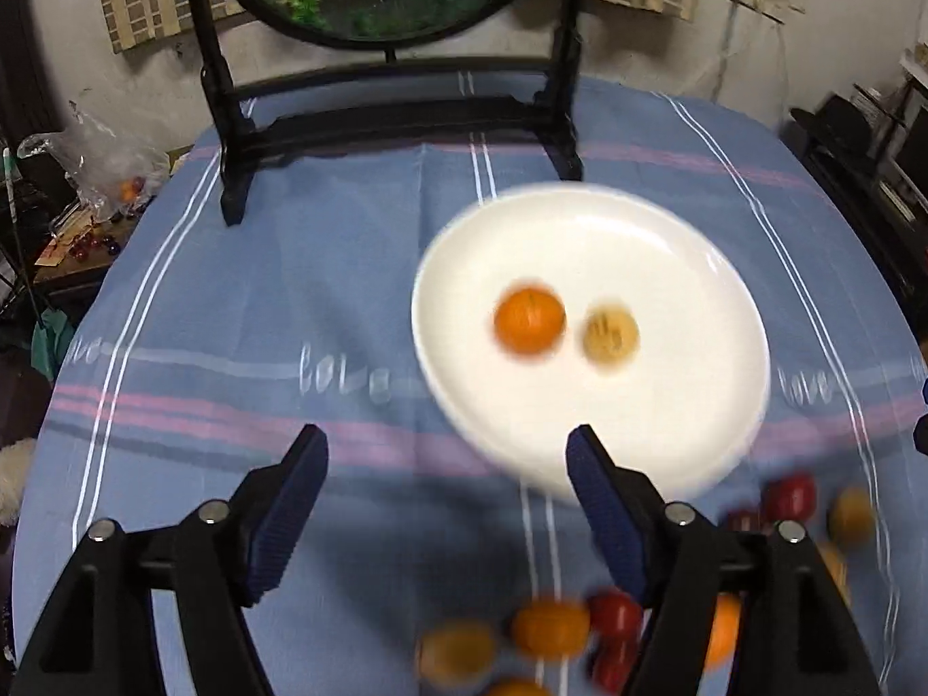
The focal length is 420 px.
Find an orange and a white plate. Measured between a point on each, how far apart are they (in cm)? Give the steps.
Orange: at (530, 317), depth: about 24.3 cm
White plate: at (681, 412), depth: about 23.8 cm
Difference in the image plane: about 12.2 cm
Depth difference = 24.3 - 23.8 = 0.5 cm
Total distance = sqrt(difference in the image plane^2 + depth difference^2) = sqrt(12.2^2 + 0.5^2) = 12.2 cm
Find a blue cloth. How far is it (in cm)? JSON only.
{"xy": [216, 338], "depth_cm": 27.4}
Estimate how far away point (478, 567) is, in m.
0.195
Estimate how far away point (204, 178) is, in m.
0.386
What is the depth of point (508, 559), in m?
0.198
